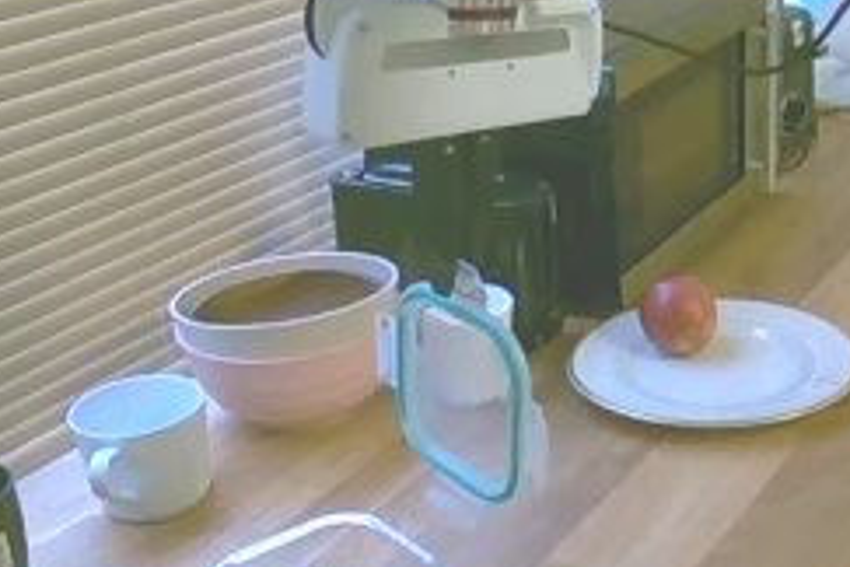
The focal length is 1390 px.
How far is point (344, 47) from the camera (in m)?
0.709
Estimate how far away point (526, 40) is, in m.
0.796
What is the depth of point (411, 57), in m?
0.743
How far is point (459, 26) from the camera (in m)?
0.756
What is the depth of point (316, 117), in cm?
73.0
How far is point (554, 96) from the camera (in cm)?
82.2
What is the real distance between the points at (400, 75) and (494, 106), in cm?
7.2
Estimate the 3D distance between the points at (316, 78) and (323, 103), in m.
0.013
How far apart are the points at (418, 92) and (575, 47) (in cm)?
12.0
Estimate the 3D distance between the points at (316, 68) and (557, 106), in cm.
16.5
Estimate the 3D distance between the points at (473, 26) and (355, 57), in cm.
8.2
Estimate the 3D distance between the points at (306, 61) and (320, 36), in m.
0.021
